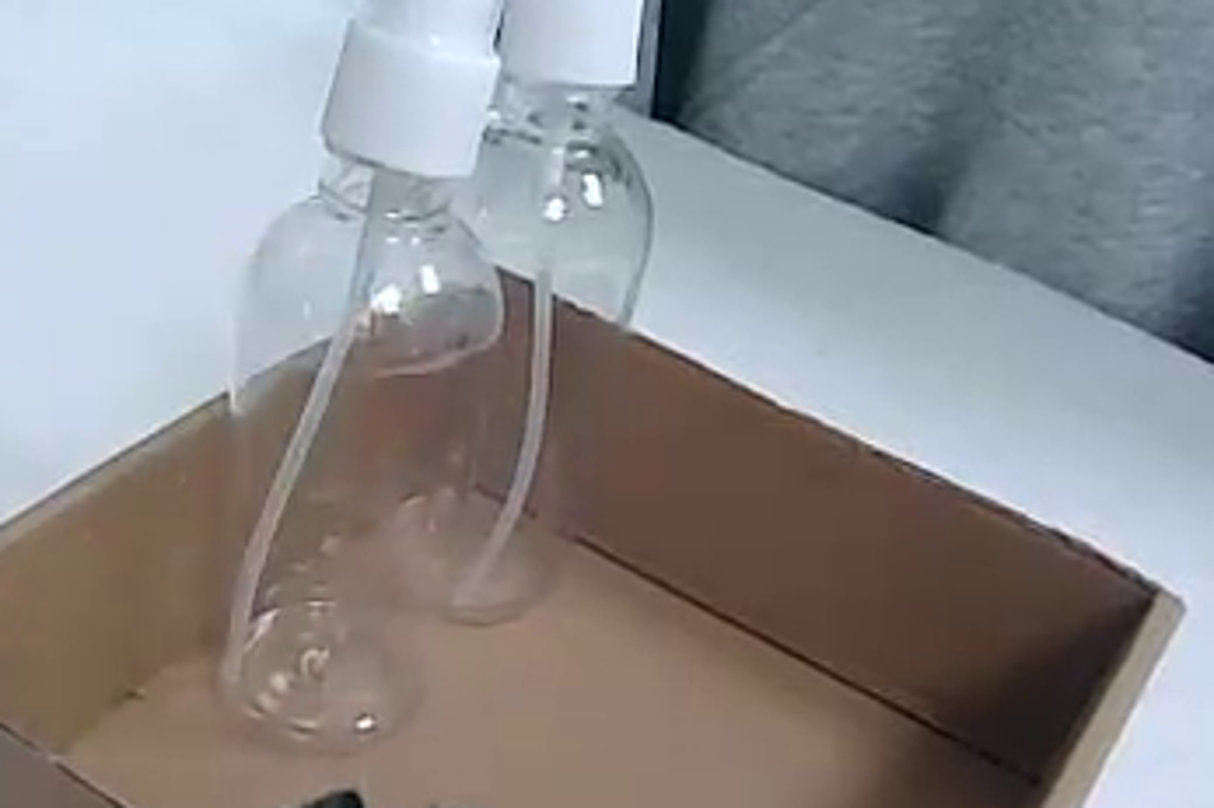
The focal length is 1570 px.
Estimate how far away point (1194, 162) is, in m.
0.436
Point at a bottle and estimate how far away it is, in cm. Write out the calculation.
Position in the image: (376, 295)
Edge pixels: (249, 265), (502, 316)
Apparent size = √((502 - 249)² + (316 - 265)²) = 258 px
Real size ≈ 4.2 cm
Distance = focal length · real size / apparent size = 1570 · 4.2 / 258 = 25.6 cm
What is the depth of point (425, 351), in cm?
25.1
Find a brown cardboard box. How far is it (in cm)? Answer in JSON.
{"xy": [809, 708], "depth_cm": 31.5}
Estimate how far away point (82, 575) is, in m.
0.264
